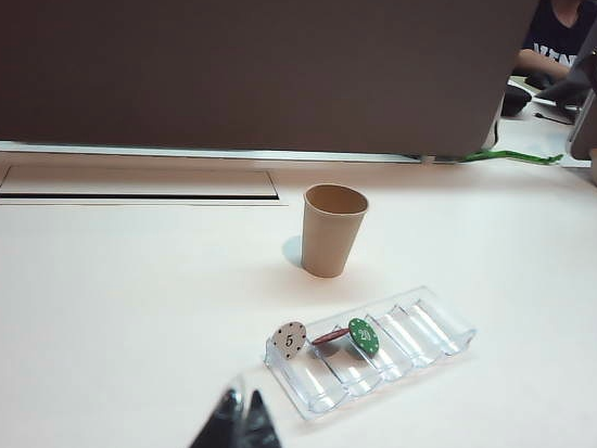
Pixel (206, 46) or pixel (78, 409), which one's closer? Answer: Pixel (78, 409), I think.
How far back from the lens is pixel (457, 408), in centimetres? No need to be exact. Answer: 45 centimeters or so.
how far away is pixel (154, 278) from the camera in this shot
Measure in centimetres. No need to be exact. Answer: Maybe 54 centimeters.
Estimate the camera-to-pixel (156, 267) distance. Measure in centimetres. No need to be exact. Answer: Roughly 55 centimeters from the viewpoint.
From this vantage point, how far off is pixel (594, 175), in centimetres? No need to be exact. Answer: Maybe 97 centimeters.
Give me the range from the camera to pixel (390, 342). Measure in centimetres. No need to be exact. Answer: It's 50 centimeters away.
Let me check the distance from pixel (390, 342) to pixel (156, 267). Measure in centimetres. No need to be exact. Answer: Best guess: 27 centimeters.
